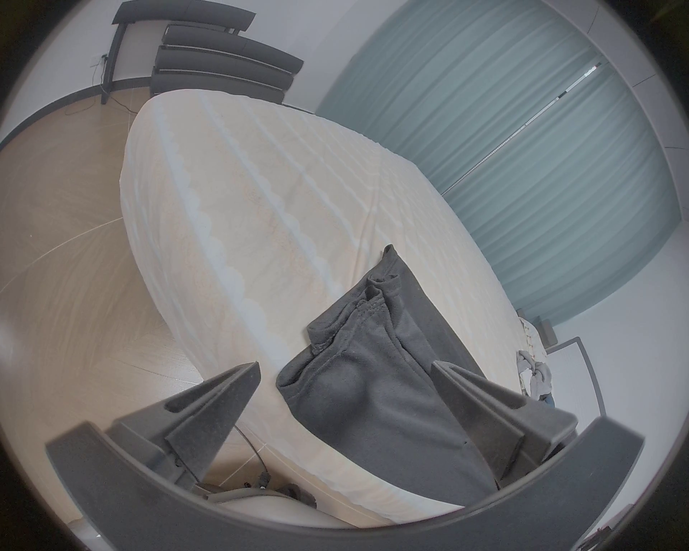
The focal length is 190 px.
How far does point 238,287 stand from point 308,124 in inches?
16.80

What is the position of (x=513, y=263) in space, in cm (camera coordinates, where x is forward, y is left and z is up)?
(126.3, -148.6, 10.8)

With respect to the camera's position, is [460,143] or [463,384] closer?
[463,384]

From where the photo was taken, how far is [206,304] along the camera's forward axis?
0.119 meters

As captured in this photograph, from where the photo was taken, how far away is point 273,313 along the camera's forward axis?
12.9 cm

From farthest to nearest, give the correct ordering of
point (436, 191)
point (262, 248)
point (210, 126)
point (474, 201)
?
point (474, 201) → point (436, 191) → point (210, 126) → point (262, 248)

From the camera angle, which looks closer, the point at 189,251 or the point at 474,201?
the point at 189,251

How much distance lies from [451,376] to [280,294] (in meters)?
0.122

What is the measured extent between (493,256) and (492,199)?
481 millimetres

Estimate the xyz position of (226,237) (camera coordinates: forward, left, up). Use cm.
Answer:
(13.2, 9.2, 3.0)

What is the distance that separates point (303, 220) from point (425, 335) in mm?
192

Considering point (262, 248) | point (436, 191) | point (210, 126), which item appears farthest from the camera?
point (436, 191)

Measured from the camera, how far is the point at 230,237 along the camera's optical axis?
13.4 cm

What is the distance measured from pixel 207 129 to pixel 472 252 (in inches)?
40.34

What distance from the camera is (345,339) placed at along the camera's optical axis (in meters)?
0.144

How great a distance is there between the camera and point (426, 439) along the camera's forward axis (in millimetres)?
138

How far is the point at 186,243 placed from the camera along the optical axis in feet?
0.396

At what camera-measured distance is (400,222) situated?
14.01 inches

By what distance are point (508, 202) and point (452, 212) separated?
670mm

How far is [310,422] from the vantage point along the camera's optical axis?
0.363 feet

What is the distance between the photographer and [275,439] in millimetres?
125

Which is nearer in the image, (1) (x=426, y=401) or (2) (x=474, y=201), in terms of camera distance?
(1) (x=426, y=401)

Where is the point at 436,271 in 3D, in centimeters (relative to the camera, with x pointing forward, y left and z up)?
(35.2, -19.0, 0.8)
